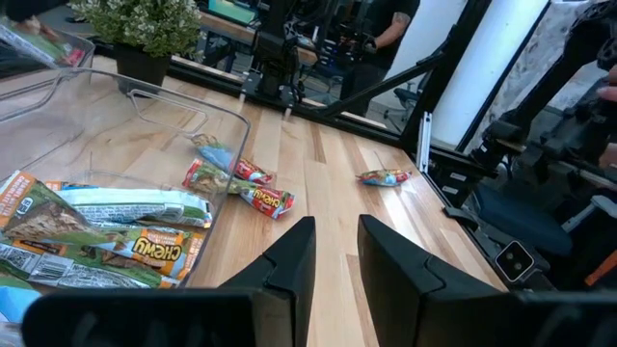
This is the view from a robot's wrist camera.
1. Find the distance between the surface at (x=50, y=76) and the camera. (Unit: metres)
0.508 m
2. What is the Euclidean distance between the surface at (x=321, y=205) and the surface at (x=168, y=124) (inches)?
11.1 in
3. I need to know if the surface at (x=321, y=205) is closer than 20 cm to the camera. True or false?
False
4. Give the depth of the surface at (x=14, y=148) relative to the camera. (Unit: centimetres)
33.6 cm
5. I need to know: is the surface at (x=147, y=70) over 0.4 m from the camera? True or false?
True
